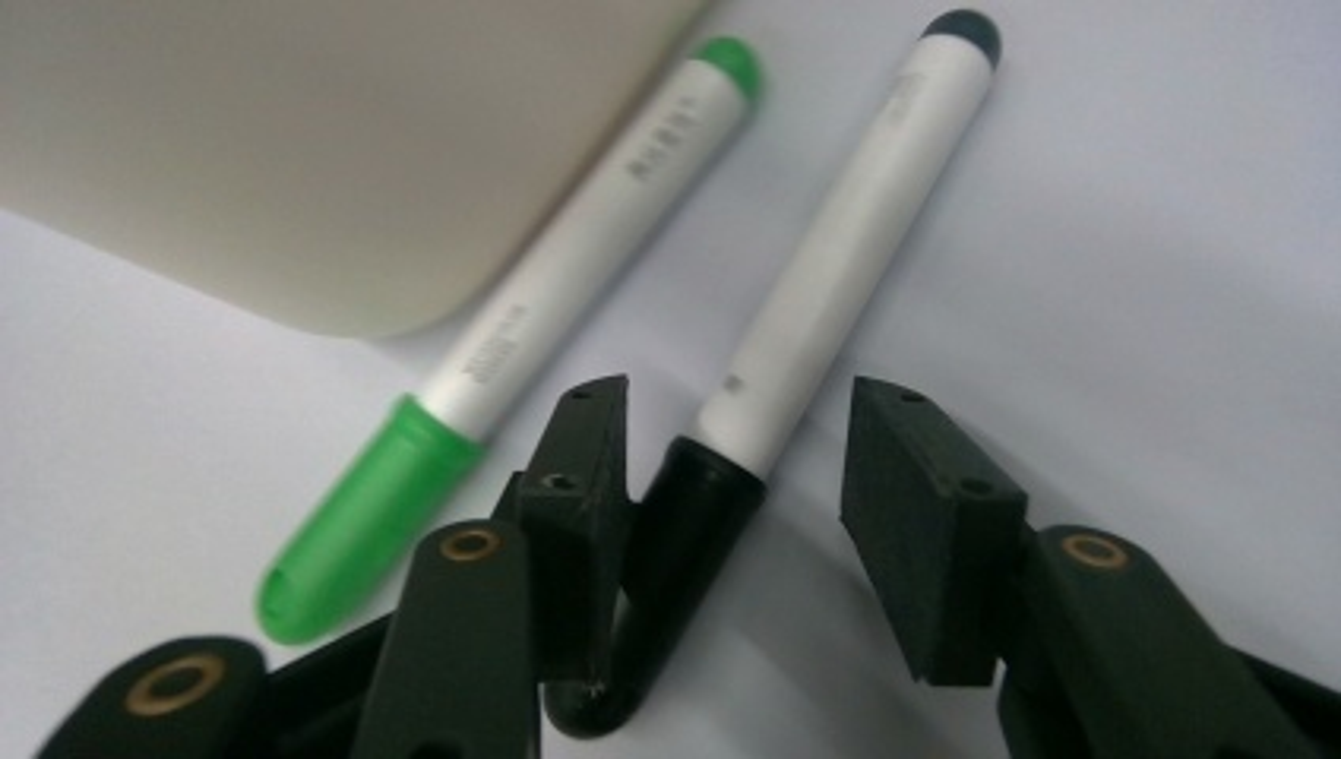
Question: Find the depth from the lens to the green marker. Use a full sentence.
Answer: Looking through the camera, the green marker is about 11.9 cm away.

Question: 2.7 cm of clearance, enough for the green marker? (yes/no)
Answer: Yes.

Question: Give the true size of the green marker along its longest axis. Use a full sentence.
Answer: The longest visible dimension of the green marker is 13.6 cm.

